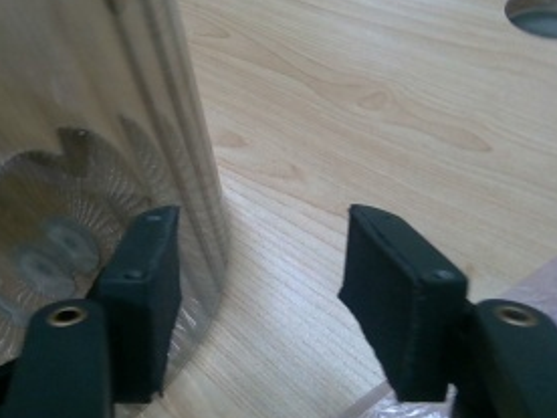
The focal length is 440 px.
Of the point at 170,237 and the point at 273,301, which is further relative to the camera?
the point at 273,301

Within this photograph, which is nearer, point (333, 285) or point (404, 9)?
point (333, 285)

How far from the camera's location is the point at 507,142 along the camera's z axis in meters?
0.205

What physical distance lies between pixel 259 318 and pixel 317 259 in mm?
34

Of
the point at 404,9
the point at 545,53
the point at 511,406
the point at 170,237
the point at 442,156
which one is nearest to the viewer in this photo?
the point at 511,406

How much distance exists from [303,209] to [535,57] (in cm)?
14.1

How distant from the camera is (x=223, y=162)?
21.7 centimetres

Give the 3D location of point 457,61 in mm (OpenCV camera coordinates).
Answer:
(90, -75, 237)

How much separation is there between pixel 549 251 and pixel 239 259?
0.118 metres

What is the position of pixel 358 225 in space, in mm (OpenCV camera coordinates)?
(17, 4, 97)

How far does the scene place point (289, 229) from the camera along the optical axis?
19.2 centimetres

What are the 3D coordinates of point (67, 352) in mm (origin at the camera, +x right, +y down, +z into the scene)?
(-29, 20, 58)

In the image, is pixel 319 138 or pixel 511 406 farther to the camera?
pixel 319 138

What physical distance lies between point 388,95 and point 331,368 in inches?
5.45

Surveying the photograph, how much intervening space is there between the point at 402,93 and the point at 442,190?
0.061 m

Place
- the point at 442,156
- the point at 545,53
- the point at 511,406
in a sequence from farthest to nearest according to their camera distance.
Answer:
the point at 545,53 > the point at 442,156 > the point at 511,406

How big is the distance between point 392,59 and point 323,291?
138 millimetres

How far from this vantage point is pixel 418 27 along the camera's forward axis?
0.256 meters

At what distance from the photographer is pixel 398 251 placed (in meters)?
0.083

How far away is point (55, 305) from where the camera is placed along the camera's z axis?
0.221 ft

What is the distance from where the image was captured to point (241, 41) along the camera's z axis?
26.9 cm

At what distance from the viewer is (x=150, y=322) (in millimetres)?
70

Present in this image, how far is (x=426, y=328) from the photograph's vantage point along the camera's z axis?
76 mm
